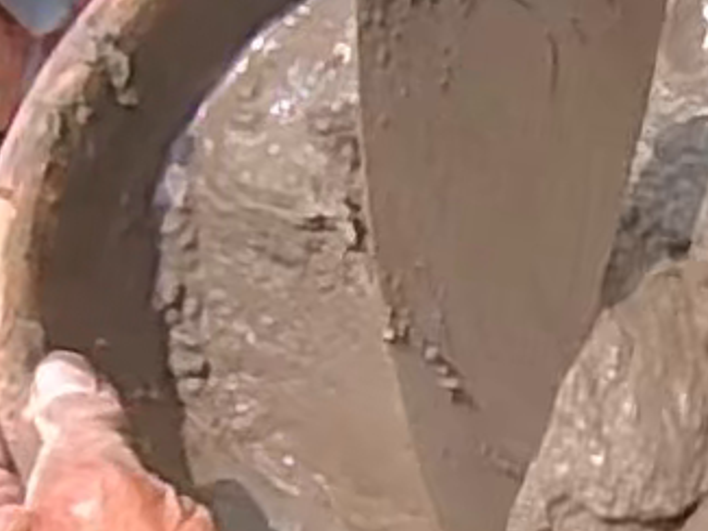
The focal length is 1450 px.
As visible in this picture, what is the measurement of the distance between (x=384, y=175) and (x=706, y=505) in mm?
127

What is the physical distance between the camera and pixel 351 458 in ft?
1.499

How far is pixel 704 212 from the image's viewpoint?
41.0 cm

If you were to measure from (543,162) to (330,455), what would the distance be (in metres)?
0.160

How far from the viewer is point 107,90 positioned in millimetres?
430

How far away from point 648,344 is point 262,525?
139 mm

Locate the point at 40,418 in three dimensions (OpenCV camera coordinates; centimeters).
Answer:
(-7.3, 3.6, 35.7)

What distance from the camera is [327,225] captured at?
447 millimetres

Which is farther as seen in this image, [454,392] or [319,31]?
[319,31]

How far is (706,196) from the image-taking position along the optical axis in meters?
0.412

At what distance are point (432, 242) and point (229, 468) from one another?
17.1 cm

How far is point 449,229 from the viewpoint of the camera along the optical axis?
1.036 feet

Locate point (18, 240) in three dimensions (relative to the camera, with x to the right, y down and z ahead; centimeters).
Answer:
(-8.7, -0.6, 40.1)

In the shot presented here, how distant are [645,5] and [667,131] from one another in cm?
8.9

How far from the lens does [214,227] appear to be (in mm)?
463

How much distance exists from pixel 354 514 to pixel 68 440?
0.439ft

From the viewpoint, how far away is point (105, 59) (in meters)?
0.428

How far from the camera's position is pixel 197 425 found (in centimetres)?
46.8

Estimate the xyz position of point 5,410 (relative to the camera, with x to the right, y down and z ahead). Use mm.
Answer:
(-85, 36, 375)

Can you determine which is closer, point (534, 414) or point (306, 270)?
point (534, 414)

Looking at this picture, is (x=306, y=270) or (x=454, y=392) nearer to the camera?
(x=454, y=392)
